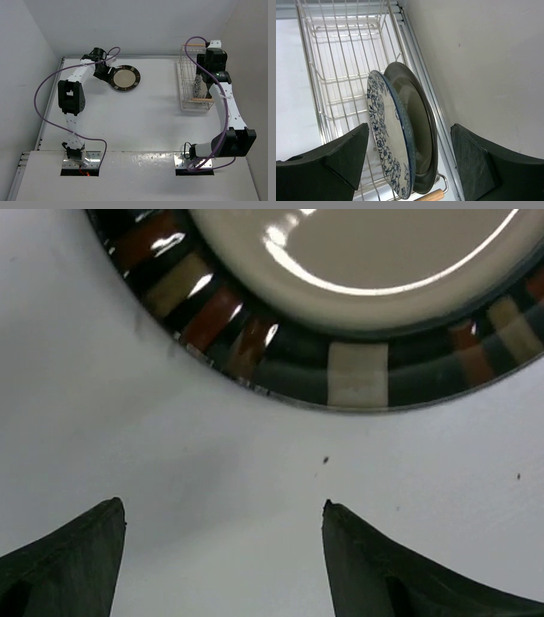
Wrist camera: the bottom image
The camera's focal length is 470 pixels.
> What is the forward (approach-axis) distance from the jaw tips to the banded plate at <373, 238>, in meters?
0.098 m.
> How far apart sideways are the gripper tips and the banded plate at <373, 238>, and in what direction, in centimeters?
Right 5.8 cm.
